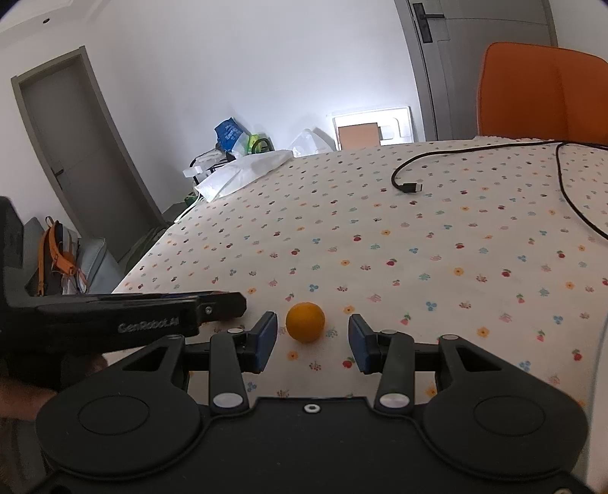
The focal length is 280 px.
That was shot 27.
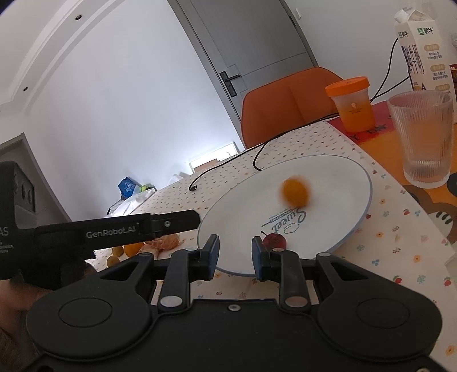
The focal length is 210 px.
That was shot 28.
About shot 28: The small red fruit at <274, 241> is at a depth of 8 in.
